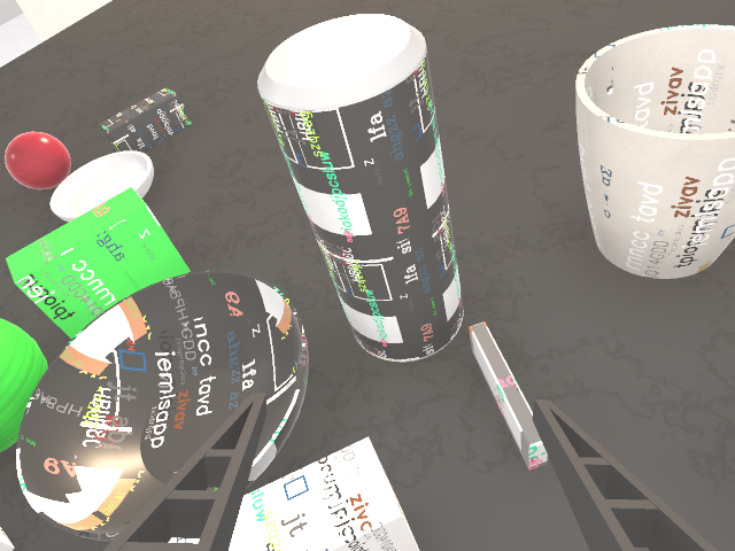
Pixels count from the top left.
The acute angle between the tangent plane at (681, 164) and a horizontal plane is 86 degrees.
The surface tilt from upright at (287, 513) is 90 degrees.
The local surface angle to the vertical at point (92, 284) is 0 degrees.
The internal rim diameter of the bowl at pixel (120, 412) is 11.5 cm.
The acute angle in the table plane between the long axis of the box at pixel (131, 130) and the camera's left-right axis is 40 degrees.
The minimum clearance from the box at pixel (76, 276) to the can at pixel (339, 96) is 11.1 cm.
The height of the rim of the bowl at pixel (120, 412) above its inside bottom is 3.5 cm.
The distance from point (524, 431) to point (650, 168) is 10.3 cm.
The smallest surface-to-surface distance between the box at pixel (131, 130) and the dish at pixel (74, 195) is 0.5 cm.
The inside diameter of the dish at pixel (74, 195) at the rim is 6.9 cm.
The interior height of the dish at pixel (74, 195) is 1.0 cm.
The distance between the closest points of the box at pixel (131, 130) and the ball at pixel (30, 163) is 2.9 cm.
